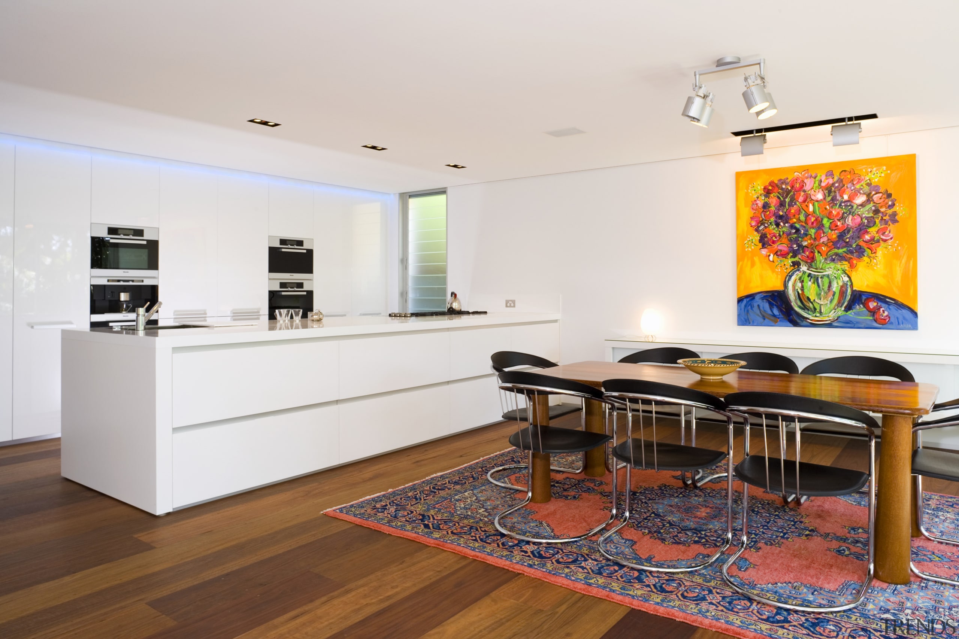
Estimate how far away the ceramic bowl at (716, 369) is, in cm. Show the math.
Edges: (678, 363), (746, 363)
Real size ≈ 36.5 cm
Size in pixels = 746 - 678 = 68 px
Focal length ≈ 650 px
Depth = focal length × real size / size in pixels = 650 × 36.5 / 68 = 348.9 cm
